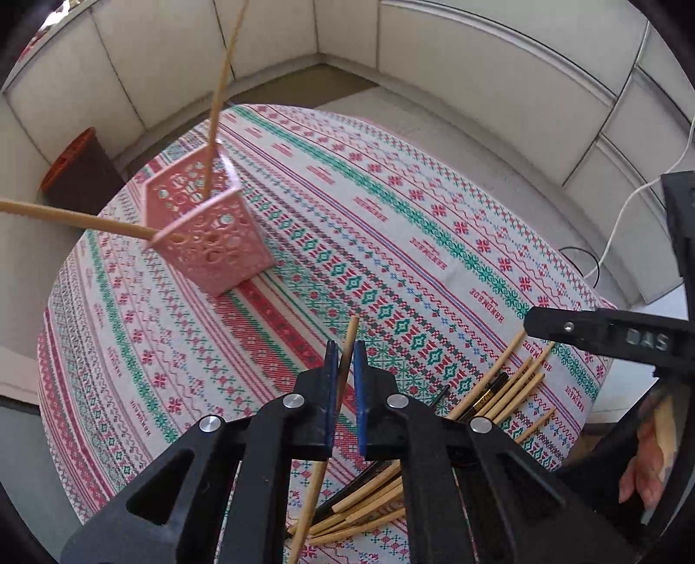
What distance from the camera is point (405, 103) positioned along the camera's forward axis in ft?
2.540

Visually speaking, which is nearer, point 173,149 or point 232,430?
point 232,430

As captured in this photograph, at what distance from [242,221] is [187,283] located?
116 millimetres

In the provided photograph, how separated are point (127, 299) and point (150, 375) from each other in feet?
0.321

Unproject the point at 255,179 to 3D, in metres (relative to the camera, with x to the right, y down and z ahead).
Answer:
(-0.107, -0.121, 0.281)

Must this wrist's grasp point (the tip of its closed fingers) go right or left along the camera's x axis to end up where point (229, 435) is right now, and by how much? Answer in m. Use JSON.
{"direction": "left", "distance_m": 0.035}

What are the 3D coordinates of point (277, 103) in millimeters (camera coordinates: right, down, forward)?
(-254, -656, 788)

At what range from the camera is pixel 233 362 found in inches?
7.96

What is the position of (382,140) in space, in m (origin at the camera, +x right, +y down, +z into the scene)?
(0.044, -0.183, 0.304)

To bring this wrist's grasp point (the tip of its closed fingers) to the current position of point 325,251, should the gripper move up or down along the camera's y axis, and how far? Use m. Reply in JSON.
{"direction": "up", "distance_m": 0.064}

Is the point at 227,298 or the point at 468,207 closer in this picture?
the point at 227,298

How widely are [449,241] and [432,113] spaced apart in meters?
0.773

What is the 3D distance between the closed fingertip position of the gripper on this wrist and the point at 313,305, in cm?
9.6

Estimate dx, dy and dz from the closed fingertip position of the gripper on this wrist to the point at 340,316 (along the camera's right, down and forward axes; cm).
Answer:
(-0.5, -0.8, 8.6)

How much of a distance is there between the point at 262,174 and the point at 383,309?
0.682ft

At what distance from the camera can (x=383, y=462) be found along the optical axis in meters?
0.169

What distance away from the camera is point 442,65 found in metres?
0.548

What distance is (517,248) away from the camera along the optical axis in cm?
24.0

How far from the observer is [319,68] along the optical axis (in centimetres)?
90.5

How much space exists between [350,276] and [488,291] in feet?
0.422

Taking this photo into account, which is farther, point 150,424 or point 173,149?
point 173,149

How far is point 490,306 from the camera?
0.217 metres

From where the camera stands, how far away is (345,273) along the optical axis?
0.232 meters

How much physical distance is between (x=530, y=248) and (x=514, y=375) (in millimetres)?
139

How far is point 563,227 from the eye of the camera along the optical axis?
56.4 cm

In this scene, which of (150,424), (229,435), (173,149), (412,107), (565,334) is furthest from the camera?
(412,107)

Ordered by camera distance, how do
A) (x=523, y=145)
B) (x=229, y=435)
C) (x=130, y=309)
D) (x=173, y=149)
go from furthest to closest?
(x=523, y=145), (x=173, y=149), (x=130, y=309), (x=229, y=435)
